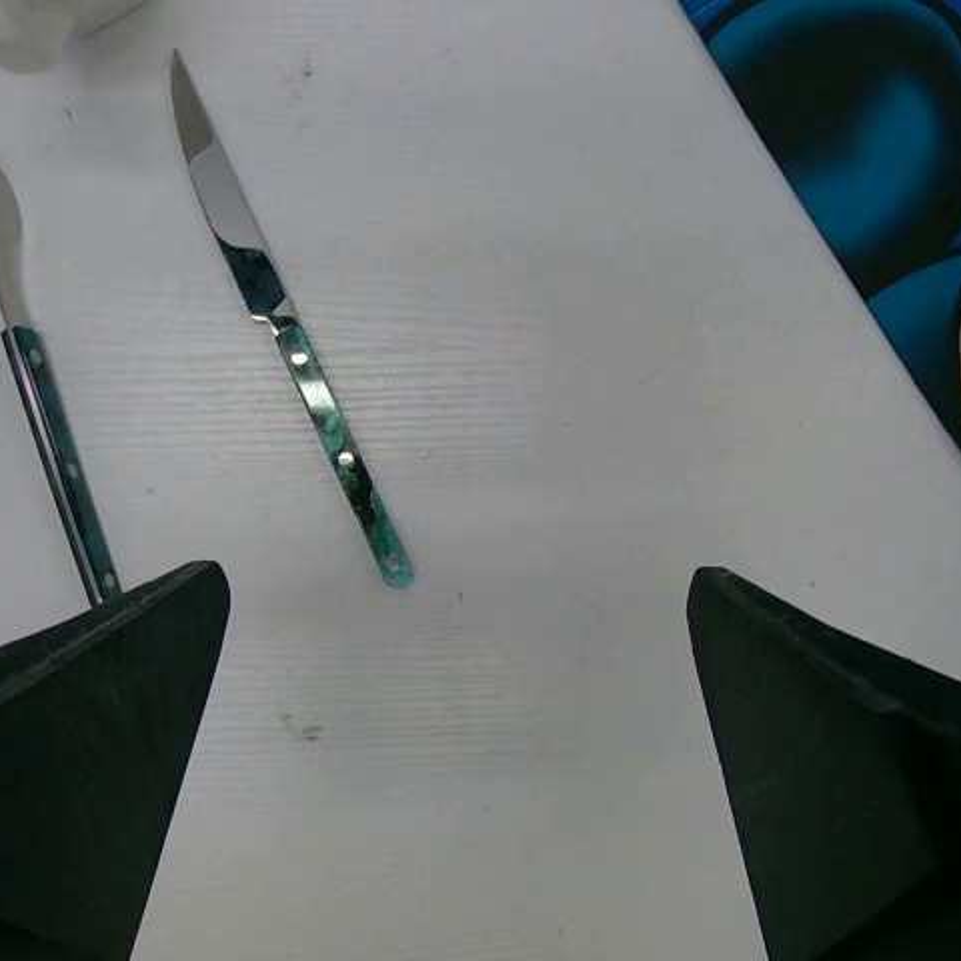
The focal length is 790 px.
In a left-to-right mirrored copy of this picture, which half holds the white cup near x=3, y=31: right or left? right
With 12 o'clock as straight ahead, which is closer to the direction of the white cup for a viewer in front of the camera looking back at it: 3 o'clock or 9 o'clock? 3 o'clock
